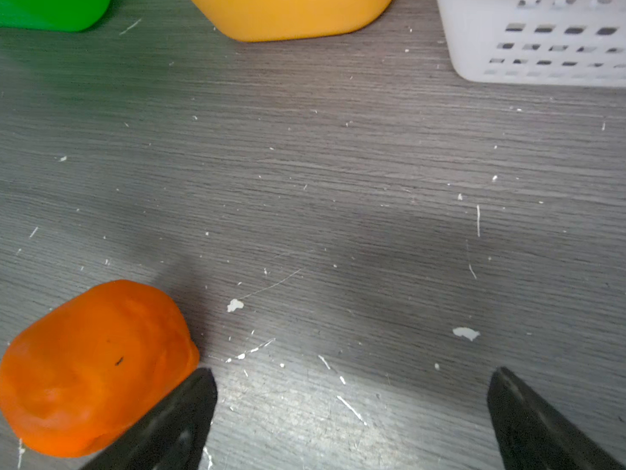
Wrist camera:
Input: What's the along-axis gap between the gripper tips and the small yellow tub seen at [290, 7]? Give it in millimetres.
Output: 140
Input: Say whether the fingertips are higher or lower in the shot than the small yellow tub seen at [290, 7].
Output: lower
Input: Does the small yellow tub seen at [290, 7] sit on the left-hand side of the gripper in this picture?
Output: yes
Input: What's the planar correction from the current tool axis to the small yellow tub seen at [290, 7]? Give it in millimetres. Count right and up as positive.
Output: -40, 116
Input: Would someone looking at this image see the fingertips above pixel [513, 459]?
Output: yes
